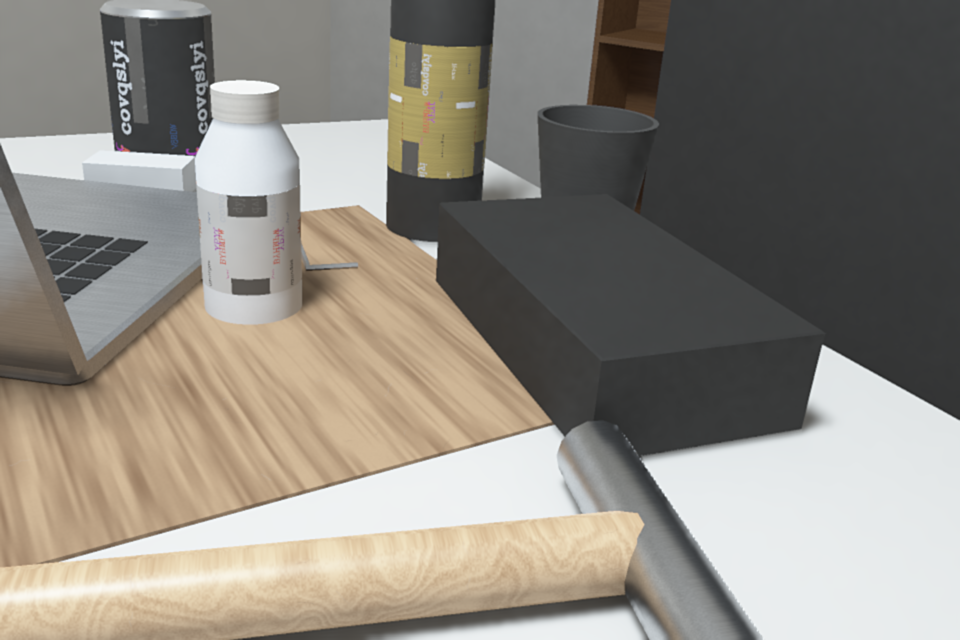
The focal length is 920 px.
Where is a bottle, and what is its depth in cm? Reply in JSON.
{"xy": [249, 208], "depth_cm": 41.3}
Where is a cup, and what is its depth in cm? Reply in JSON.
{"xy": [594, 151], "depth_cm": 51.4}
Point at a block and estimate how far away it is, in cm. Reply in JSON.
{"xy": [142, 170], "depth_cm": 59.2}
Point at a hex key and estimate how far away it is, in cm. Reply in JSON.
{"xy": [325, 266], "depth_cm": 50.3}
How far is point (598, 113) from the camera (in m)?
0.571
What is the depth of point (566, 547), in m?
0.267
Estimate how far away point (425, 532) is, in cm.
26.7
